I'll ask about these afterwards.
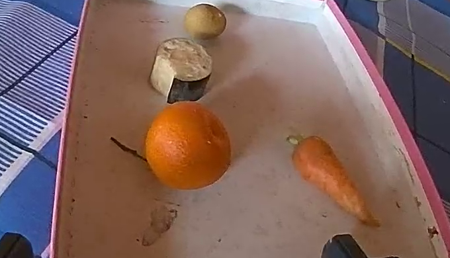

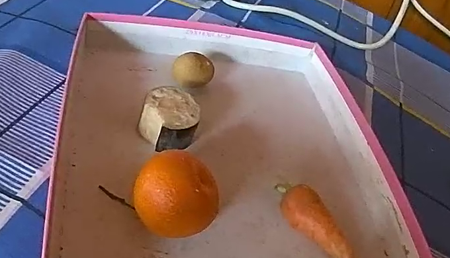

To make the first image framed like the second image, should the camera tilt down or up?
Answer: Up
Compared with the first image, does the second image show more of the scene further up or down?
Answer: Up
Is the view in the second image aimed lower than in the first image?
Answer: No
